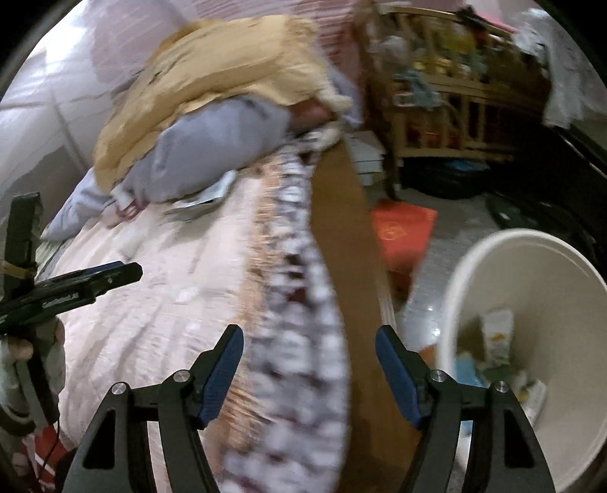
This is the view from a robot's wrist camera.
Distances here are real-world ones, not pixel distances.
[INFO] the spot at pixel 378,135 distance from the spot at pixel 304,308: 1100mm
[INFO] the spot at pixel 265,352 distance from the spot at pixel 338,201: 191mm
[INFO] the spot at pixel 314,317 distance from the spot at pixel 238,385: 70mm
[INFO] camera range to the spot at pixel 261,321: 170mm
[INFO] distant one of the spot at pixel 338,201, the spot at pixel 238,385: The spot at pixel 338,201
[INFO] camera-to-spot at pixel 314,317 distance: 160mm
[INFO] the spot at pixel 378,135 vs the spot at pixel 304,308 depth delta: 794mm
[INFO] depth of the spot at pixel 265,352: 149mm
